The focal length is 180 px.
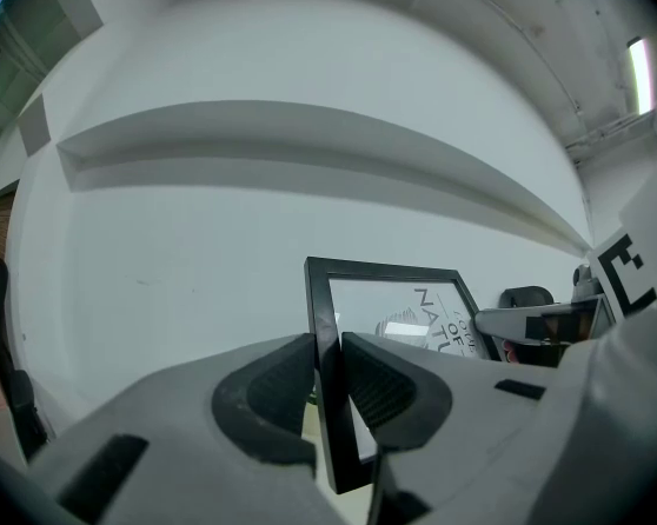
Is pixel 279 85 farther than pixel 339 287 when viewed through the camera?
Yes

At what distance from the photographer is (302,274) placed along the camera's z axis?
0.452 metres

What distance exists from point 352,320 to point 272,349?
64mm

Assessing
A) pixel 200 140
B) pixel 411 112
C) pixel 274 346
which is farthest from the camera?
pixel 200 140

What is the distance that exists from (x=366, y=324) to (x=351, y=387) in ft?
0.155

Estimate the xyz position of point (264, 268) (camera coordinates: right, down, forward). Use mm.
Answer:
(-162, 18, 434)

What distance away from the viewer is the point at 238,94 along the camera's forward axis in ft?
0.889

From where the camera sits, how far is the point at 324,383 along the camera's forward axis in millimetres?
106

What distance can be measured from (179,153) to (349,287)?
2.091ft

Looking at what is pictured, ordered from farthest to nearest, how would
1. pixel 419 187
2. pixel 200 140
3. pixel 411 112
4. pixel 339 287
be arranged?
pixel 419 187 > pixel 200 140 > pixel 411 112 > pixel 339 287

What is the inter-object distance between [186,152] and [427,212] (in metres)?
0.801

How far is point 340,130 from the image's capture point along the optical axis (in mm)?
383

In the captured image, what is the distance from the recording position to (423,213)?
0.534 metres

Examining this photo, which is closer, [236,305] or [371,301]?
[371,301]

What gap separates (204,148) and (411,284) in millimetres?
626

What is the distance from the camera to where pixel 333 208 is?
47.5 cm

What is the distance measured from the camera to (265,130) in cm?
38.1

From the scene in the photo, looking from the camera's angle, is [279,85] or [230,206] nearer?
[279,85]

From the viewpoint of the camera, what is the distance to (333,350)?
11.5 cm

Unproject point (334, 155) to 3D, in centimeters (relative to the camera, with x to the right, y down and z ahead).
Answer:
(2.0, -32.1, 47.9)

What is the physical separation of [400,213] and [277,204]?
0.370 m

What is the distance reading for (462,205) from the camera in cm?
57.5

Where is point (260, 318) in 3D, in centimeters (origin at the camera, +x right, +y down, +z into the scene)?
(-17.1, 14.4, 42.8)
